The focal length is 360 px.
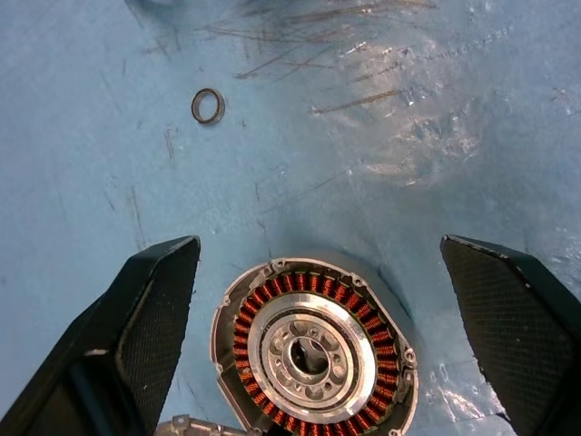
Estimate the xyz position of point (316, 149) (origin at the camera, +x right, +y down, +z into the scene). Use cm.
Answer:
(1.2, -3.4, 16.9)

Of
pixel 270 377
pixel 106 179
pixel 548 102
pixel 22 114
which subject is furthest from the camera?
pixel 22 114

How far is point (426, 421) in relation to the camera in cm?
15.7

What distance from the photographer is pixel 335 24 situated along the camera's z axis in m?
0.15

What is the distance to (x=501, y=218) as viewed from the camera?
5.59 inches

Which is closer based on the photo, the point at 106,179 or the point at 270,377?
the point at 270,377

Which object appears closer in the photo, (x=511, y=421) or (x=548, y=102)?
(x=511, y=421)

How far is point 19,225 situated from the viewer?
27.7 cm

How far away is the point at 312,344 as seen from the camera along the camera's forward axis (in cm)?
15.0

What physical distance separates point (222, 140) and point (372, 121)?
0.266 ft

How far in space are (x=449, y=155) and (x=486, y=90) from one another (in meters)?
0.03

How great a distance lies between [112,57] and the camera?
216 mm

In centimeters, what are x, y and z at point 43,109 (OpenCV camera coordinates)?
(-17.5, -7.9, 24.8)

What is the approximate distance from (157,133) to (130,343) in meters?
0.17

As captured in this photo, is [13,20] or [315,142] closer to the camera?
[315,142]

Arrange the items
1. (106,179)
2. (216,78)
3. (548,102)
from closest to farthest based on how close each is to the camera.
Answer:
(548,102)
(216,78)
(106,179)

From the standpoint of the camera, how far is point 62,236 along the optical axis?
0.847 feet

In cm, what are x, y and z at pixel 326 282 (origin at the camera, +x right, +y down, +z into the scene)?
(1.4, 2.5, 14.3)

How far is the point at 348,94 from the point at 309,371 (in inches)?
4.82

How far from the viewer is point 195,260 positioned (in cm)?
10.0

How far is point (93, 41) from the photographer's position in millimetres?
221

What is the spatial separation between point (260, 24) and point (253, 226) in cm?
10.1

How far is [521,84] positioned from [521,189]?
0.04 m
